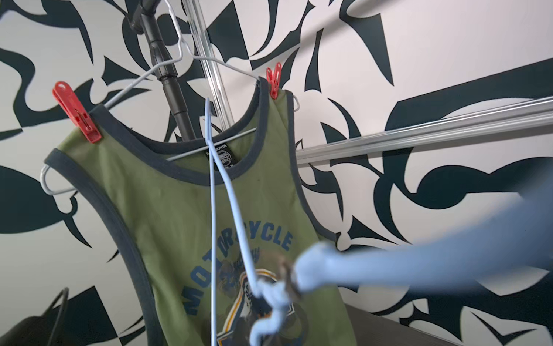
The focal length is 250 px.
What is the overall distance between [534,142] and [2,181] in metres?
0.881

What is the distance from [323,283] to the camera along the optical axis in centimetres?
8.6

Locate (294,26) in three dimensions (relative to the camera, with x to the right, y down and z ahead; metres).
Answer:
(0.036, -0.287, 0.547)

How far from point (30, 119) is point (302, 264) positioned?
2.114 feet

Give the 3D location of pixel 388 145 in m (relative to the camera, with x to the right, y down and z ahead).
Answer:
(0.202, -0.044, 0.464)

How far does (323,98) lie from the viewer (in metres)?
0.556

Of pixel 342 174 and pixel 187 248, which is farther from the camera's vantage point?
pixel 342 174

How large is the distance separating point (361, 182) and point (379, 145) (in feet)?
0.359

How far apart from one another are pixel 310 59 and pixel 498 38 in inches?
11.82

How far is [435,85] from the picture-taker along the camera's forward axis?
1.392 feet

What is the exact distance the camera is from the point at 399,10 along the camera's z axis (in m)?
0.421

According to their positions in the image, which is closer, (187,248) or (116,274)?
(187,248)

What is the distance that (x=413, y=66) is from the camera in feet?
1.426

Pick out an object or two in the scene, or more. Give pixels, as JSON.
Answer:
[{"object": "blue hanger", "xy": [383, 268]}]

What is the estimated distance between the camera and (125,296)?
22.40 inches

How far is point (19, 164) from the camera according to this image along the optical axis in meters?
0.458

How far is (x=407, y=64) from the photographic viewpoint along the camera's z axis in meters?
0.438

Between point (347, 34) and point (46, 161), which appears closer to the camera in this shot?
point (46, 161)
